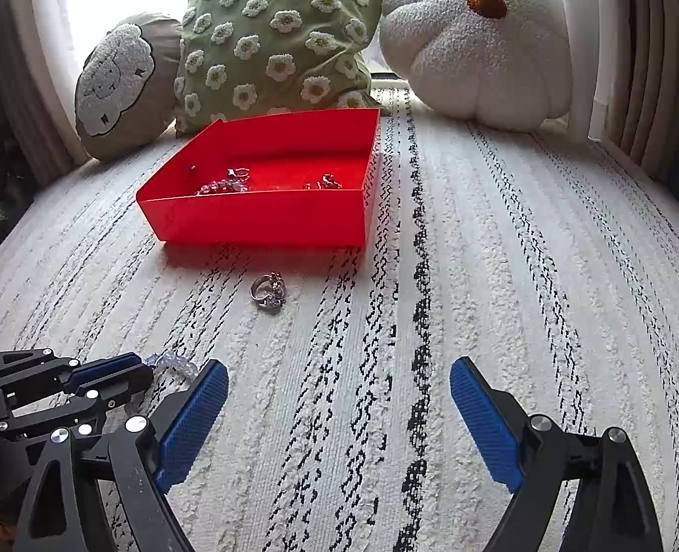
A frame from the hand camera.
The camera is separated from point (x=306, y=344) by 18 centimeters.
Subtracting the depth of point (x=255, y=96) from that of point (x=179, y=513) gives -29 centimeters.
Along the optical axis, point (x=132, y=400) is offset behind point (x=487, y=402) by 8 centimeters.
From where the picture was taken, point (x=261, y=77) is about 39 centimeters away.
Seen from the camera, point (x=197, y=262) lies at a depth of 24 centimeters.
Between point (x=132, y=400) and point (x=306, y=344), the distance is 13 centimeters.
